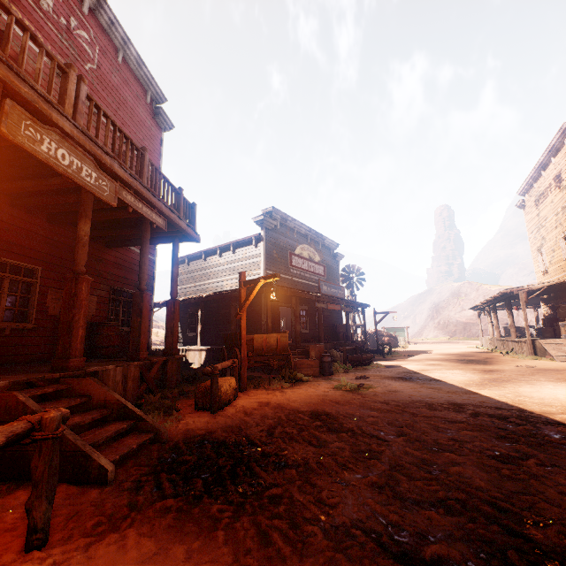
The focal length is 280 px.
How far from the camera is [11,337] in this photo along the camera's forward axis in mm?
6520

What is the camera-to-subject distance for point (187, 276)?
64.4ft

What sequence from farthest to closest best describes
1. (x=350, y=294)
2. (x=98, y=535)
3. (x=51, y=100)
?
(x=350, y=294) → (x=51, y=100) → (x=98, y=535)

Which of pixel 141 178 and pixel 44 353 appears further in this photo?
pixel 44 353

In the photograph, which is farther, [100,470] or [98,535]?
[100,470]

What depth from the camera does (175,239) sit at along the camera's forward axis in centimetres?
905

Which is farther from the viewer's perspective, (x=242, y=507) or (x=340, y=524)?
(x=242, y=507)

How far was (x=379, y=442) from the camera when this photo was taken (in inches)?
154

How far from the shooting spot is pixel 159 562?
1908 millimetres

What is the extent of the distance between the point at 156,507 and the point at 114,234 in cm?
804

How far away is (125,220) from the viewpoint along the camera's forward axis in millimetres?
8078

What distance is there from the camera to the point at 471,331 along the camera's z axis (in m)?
52.5

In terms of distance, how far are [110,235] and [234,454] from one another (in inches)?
318

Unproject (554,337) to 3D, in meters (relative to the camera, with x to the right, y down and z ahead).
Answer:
(15.92, 3.18, 16.56)

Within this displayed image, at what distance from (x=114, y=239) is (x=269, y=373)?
23.5 feet

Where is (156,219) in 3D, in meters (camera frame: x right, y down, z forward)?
(-3.09, -1.54, 6.88)

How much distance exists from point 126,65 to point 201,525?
49.2 ft

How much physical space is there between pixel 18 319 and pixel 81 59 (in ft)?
27.1

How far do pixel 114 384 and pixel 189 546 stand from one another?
4463 mm

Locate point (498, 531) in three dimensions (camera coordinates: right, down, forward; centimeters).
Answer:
(161, 186, 212)

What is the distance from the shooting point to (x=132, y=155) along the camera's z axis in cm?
626

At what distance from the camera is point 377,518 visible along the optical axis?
7.55 ft

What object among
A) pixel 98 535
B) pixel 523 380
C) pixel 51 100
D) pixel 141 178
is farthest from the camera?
pixel 523 380
